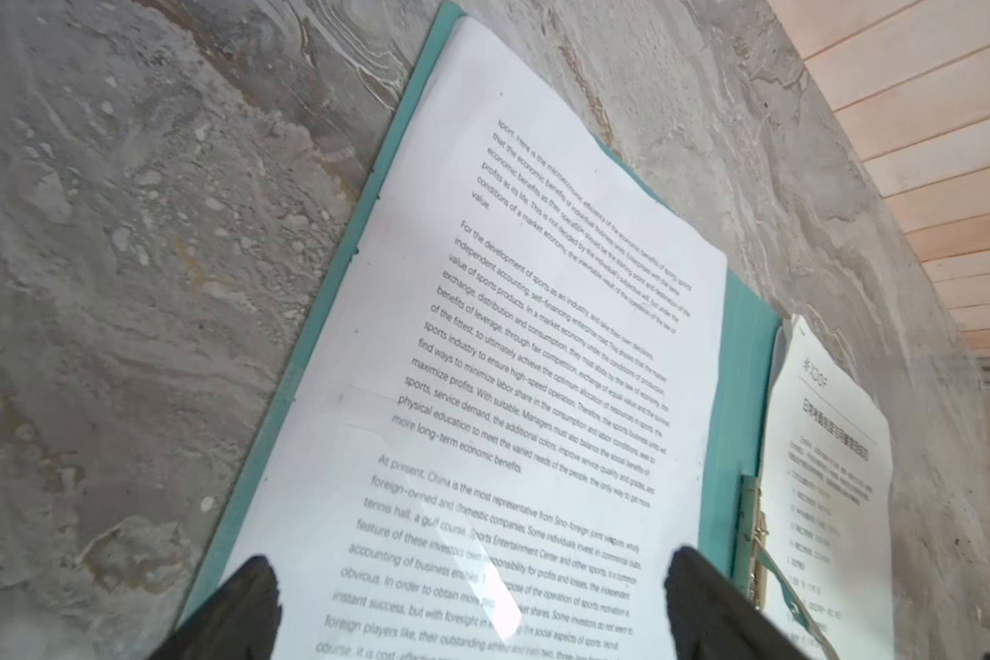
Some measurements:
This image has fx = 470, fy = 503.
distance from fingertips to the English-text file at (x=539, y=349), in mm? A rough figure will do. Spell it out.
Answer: one hundred ten millimetres
